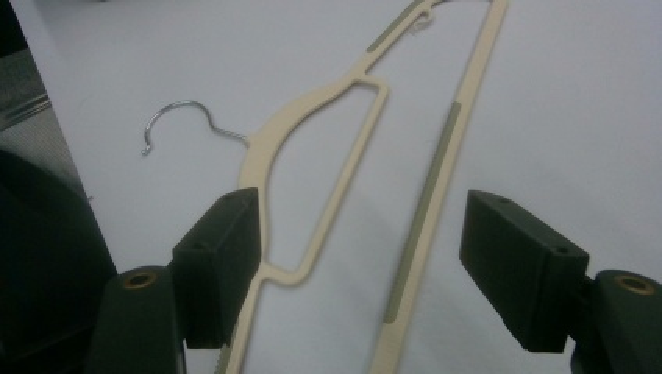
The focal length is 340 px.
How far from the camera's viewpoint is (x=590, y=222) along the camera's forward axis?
0.614 ft

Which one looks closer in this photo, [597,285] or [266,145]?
[597,285]

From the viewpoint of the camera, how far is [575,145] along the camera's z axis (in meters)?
0.211

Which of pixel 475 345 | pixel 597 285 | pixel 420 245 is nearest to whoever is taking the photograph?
pixel 597 285

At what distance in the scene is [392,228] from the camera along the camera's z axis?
7.64 inches

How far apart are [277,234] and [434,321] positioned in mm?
96

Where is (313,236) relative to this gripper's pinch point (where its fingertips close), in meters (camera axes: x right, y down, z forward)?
(-0.019, 0.022, 0.083)

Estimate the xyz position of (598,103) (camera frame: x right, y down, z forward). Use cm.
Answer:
(17.9, -5.5, 22.4)

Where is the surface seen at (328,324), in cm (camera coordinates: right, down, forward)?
(-0.1, 7.1, 17.3)

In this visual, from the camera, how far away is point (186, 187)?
218 millimetres

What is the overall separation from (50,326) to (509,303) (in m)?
0.240

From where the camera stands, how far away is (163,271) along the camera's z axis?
0.068 m

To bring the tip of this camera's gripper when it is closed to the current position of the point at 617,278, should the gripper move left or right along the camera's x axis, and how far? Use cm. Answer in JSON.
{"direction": "right", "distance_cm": 4.7}

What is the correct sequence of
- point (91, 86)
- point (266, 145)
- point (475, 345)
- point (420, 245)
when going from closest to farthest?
point (475, 345) → point (420, 245) → point (266, 145) → point (91, 86)

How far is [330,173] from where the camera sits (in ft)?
0.702

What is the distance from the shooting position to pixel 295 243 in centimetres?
19.4

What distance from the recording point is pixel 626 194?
0.193 metres

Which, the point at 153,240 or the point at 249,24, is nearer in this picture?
the point at 153,240

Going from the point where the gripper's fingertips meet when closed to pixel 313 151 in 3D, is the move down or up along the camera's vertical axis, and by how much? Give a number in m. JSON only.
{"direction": "up", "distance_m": 0.029}

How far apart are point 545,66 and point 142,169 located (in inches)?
11.47

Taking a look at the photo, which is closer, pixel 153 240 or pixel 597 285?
pixel 597 285

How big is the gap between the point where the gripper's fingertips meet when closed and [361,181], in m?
0.099

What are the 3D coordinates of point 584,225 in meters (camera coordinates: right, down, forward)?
(0.141, 0.021, 0.187)

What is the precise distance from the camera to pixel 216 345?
72 millimetres

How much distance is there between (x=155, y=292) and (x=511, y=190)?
0.196 metres

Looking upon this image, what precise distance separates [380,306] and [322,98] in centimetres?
14.3

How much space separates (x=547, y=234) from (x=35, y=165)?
0.328 meters
